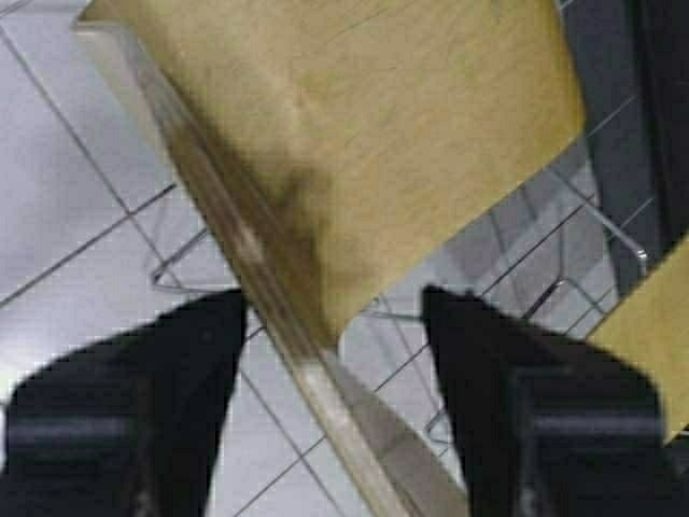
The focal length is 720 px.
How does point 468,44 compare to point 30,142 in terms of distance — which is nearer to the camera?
point 468,44

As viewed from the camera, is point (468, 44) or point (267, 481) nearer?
point (468, 44)

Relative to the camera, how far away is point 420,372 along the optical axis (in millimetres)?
1361

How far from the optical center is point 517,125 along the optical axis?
0.690 metres

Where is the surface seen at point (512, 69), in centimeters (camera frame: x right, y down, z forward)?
(15.3, -19.2, 65.4)

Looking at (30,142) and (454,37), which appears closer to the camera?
(454,37)

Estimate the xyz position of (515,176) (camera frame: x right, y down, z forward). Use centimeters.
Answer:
(16.9, -10.3, 71.0)

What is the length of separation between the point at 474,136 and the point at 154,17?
0.311 meters

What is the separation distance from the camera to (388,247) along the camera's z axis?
67.2 centimetres

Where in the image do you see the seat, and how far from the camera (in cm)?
(355, 129), 60.8 cm

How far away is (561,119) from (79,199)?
59.5 cm

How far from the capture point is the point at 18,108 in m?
0.847

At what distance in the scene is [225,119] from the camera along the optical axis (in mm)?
546

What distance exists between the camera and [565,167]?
4.588ft

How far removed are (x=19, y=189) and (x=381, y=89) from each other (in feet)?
1.672

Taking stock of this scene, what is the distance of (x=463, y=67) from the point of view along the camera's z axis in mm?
629

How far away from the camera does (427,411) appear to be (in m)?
1.413

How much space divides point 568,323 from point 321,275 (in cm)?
108.3
